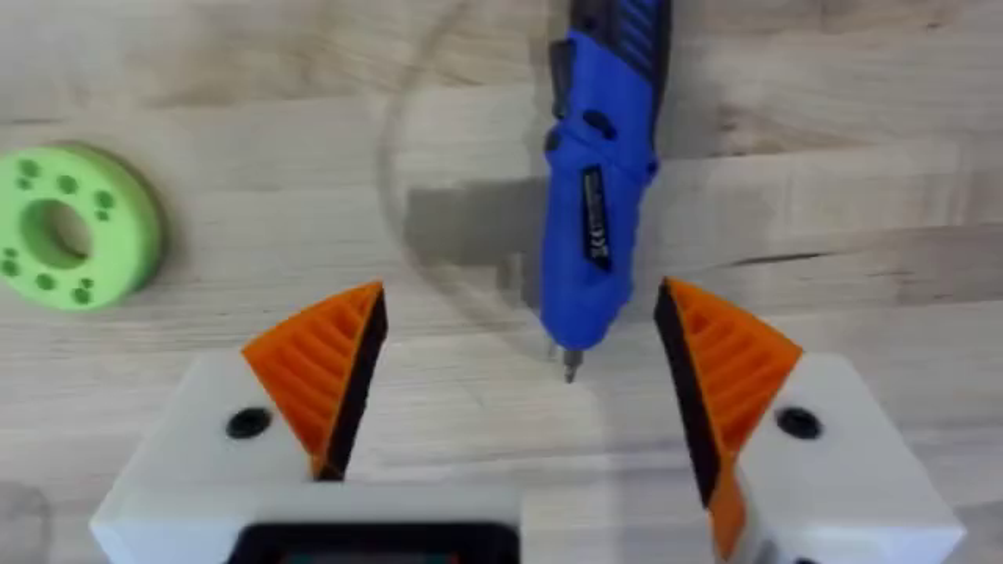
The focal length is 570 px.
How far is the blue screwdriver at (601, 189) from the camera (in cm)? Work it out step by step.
Real span ≈ 4.5 cm
Endpoints: (548, 186), (642, 192)
Span in the image = √((642 - 548)² + (192 - 186)²) = 94 px
Distance from the camera = focal length × real span / span in the image = 570 × 4.5 / 94 = 27.3 cm
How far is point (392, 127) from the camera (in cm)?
29.9
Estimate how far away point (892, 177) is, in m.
0.304
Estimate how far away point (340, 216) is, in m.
0.314
